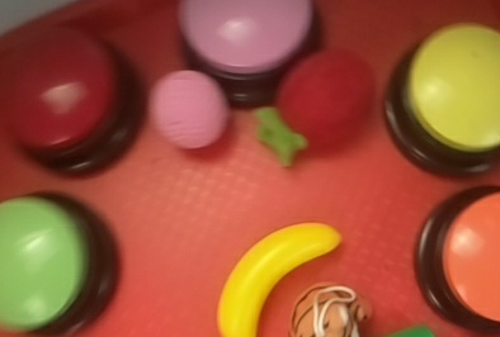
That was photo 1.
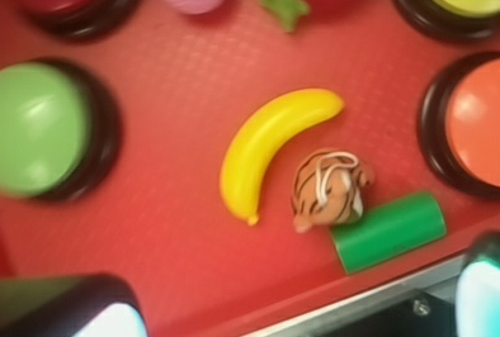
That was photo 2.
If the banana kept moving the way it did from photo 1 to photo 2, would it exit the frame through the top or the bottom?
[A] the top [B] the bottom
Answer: A
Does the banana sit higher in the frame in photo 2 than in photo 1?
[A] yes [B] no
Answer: A
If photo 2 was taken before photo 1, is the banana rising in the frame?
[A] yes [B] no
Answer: B
